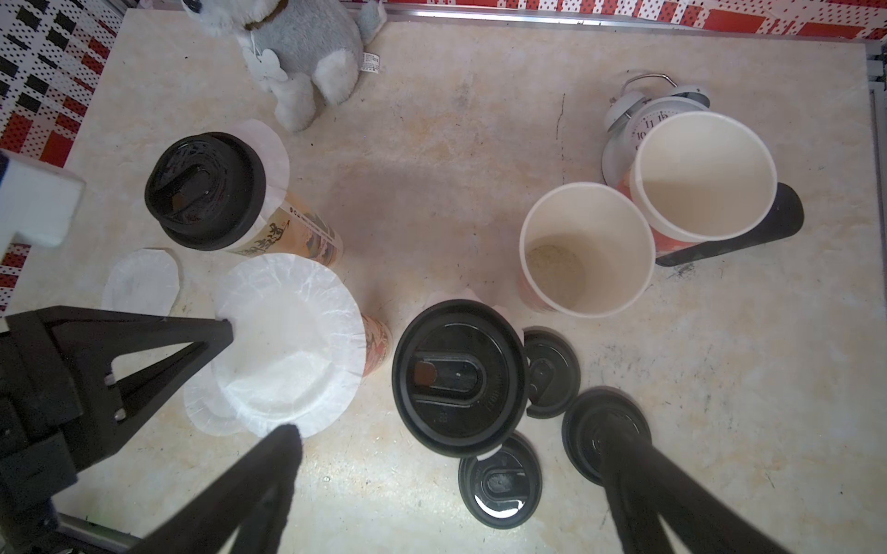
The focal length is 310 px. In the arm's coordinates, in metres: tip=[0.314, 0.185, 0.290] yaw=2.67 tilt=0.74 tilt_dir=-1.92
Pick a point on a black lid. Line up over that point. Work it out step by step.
Black lid: at (460, 360)
Spot straight below the gripper: (466, 409)
Offset right in the picture: about -0.003 m
Offset up in the picture: about 0.025 m
Picture right, in the arm's axes = (cos(yaw), sin(yaw)) = (cos(2.67), sin(2.67)) = (-0.891, 0.454)
Picture up, in the arm's axes = (-sin(yaw), cos(yaw)) = (-0.454, -0.891)
Move = offset right * picture right + offset up * picture up = -0.003 * (-0.891, 0.454) + 0.025 * (-0.454, -0.891) = (-0.009, -0.024) m
Target = tip + move = (0.314, 0.185) + (-0.009, -0.024) = (0.305, 0.161) m
Length of the move = sqrt((-0.009)^2 + (-0.024)^2) = 0.026 m
Lined up before moving (within 0.02 m)? 0.026 >= 0.02, so no
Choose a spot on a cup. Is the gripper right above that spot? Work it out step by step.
Cup: at (700, 177)
Spot straight below the gripper: (466, 409)
Offset right in the picture: about 0.180 m
Offset up in the picture: about 0.155 m
Picture right, in the arm's axes = (cos(yaw), sin(yaw)) = (cos(2.67), sin(2.67)) = (-0.891, 0.454)
Picture up, in the arm's axes = (-sin(yaw), cos(yaw)) = (-0.454, -0.891)
Move = offset right * picture right + offset up * picture up = 0.180 * (-0.891, 0.454) + 0.155 * (-0.454, -0.891) = (-0.231, -0.056) m
Target = tip + move = (0.314, 0.185) + (-0.231, -0.056) = (0.083, 0.129) m
Length of the move = sqrt((-0.231)^2 + (-0.056)^2) = 0.238 m
Lined up (within 0.02 m)? 0.238 >= 0.02, so no
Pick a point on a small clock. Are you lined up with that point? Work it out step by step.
Small clock: at (635, 114)
Spot straight below the gripper: (466, 409)
Offset right in the picture: about 0.187 m
Offset up in the picture: about 0.279 m
Picture right, in the arm's axes = (cos(yaw), sin(yaw)) = (cos(2.67), sin(2.67)) = (-0.891, 0.454)
Picture up, in the arm's axes = (-sin(yaw), cos(yaw)) = (-0.454, -0.891)
Move = offset right * picture right + offset up * picture up = 0.187 * (-0.891, 0.454) + 0.279 * (-0.454, -0.891) = (-0.293, -0.164) m
Target = tip + move = (0.314, 0.185) + (-0.293, -0.164) = (0.021, 0.021) m
Length of the move = sqrt((-0.293)^2 + (-0.164)^2) = 0.336 m
Lined up (within 0.02 m)? 0.336 >= 0.02, so no
